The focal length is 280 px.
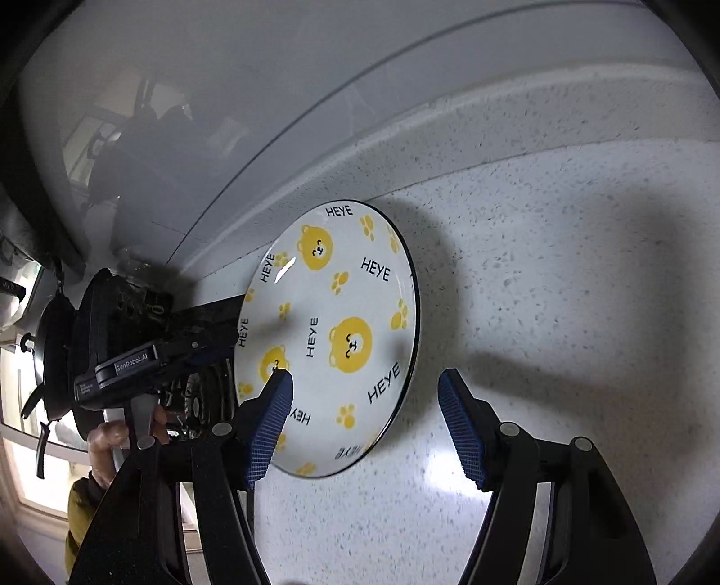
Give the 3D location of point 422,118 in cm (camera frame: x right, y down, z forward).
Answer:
(3.9, -11.7, 14.4)

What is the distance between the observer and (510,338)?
0.13 meters

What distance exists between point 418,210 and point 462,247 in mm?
52

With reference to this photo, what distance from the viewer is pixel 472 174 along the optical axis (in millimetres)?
176

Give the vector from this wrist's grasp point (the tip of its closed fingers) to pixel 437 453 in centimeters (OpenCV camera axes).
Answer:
(4.4, 5.2, 1.2)

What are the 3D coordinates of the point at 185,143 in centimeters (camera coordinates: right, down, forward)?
(-16.1, -14.7, 18.4)

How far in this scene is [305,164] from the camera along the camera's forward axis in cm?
20.7

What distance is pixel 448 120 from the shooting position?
0.462ft

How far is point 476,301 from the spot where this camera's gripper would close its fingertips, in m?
0.08

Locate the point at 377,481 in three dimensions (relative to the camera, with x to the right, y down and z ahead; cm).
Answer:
(1.1, 12.1, 16.0)

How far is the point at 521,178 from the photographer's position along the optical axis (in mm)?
148

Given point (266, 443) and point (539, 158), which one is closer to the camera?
point (266, 443)

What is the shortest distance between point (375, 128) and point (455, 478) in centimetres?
22.5

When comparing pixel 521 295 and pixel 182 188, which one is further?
pixel 182 188

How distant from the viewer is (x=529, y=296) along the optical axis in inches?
5.18

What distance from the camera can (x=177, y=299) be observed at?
664 mm

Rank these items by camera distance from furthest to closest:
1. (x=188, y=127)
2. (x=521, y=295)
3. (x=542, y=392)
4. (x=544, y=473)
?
1. (x=188, y=127)
2. (x=521, y=295)
3. (x=542, y=392)
4. (x=544, y=473)

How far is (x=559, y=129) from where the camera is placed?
115mm

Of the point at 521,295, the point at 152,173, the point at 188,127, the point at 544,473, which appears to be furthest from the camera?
the point at 152,173

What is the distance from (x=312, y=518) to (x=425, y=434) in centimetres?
13.8

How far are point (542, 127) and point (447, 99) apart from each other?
65 millimetres

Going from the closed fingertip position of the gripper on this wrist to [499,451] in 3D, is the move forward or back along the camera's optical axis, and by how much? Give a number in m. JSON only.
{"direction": "back", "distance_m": 0.061}

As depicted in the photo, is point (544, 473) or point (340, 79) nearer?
point (544, 473)

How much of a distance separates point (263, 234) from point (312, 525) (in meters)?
0.32

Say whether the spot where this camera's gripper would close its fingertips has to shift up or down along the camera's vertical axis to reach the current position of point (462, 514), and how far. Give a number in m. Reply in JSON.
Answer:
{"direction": "down", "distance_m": 0.085}

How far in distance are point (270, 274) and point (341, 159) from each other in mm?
132

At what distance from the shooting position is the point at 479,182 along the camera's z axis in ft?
0.56
